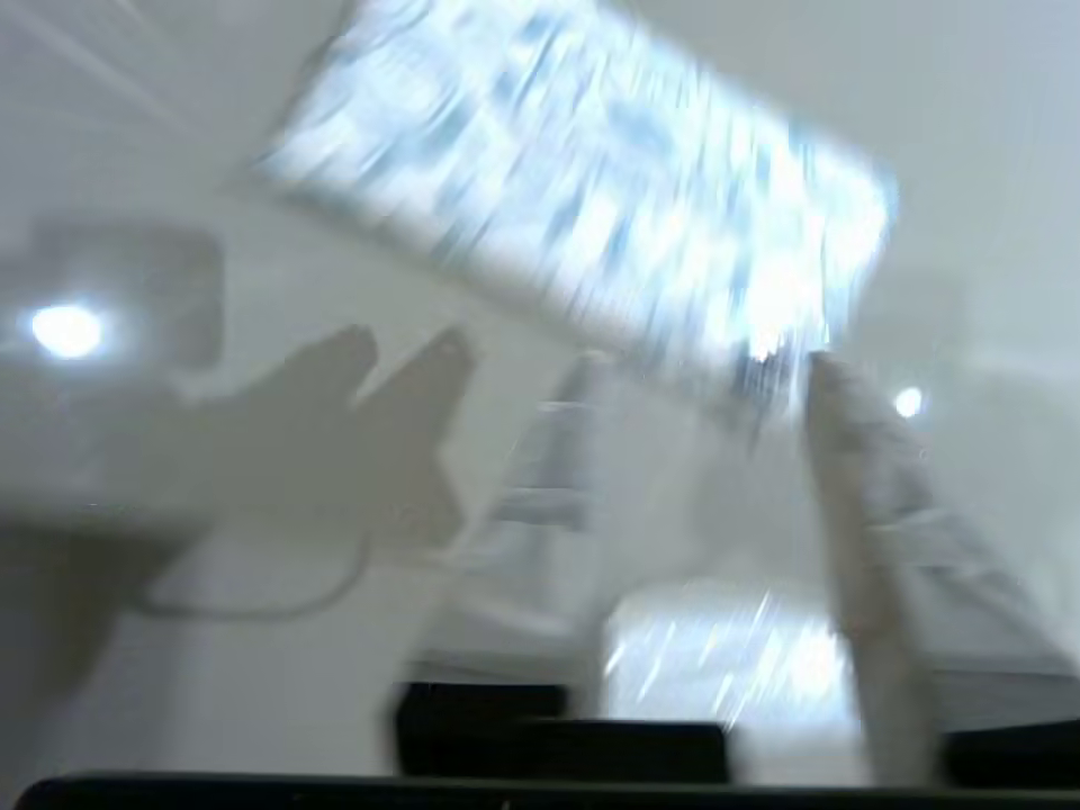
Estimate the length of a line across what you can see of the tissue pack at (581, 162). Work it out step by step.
Actual size ≈ 29.7 cm
Edges: (332, 42), (859, 297)
Apparent size = √((859 − 332)² + (297 − 42)²) = 585 px
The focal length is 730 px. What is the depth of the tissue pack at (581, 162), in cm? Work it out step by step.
Distance = focal length × actual size / apparent size = 730 × 29.7 / 585 = 37.1 cm
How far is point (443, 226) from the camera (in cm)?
35.4
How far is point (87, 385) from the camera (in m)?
0.321
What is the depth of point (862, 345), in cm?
41.9
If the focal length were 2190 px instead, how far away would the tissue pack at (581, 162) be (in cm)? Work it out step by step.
Distance = focal length × actual size / apparent size = 2190 × 29.7 / 585 = 111.2 cm
